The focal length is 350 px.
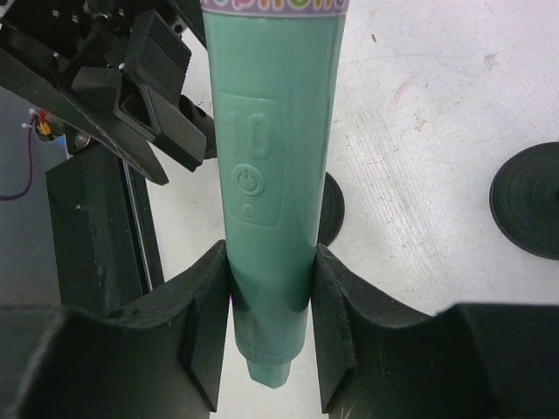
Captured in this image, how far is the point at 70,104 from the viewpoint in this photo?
191 mm

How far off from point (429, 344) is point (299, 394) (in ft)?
1.170

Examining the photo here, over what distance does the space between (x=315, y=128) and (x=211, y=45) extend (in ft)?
0.107

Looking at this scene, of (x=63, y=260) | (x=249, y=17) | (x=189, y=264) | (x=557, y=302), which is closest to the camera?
(x=249, y=17)

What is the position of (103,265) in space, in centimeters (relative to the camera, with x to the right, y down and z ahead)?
(-23.7, 7.8, 46.4)

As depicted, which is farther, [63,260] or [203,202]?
[63,260]

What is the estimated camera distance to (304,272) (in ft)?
0.397

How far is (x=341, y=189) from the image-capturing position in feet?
1.257

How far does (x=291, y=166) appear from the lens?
3.65 inches

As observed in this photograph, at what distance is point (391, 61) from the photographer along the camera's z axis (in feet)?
1.300

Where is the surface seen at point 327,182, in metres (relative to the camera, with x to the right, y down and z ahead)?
(0.056, -0.029, 0.383)

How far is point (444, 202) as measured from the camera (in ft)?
1.138

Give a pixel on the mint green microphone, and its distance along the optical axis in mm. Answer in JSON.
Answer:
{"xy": [275, 175], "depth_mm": 93}

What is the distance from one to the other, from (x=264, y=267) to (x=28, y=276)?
545mm

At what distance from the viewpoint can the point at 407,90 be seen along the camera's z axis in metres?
0.383

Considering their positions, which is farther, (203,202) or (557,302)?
(203,202)

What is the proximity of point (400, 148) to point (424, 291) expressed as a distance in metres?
0.151

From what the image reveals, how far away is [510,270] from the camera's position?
12.44 inches
